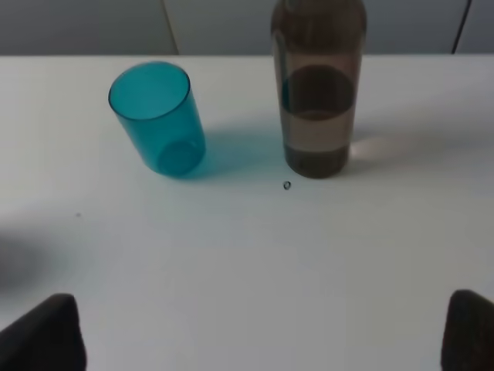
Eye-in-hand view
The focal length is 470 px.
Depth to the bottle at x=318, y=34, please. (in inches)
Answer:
11.7 in
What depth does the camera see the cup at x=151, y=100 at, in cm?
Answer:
43.7 cm
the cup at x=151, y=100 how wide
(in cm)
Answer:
6.5 cm
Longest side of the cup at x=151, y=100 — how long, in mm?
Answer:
108 mm
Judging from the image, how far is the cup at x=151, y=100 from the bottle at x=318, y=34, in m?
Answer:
0.194 m
